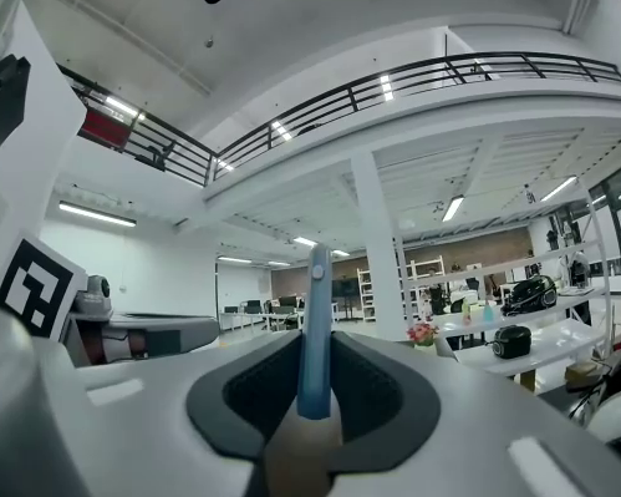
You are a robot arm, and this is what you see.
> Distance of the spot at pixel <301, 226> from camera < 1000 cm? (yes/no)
Yes.
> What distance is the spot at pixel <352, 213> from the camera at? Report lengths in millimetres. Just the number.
3475
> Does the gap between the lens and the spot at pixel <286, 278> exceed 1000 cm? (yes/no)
No.
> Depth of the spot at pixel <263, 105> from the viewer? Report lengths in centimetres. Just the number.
434.2
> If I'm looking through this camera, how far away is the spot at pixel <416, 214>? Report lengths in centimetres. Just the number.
333.9
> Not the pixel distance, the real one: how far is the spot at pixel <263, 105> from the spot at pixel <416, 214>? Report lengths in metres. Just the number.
4.830
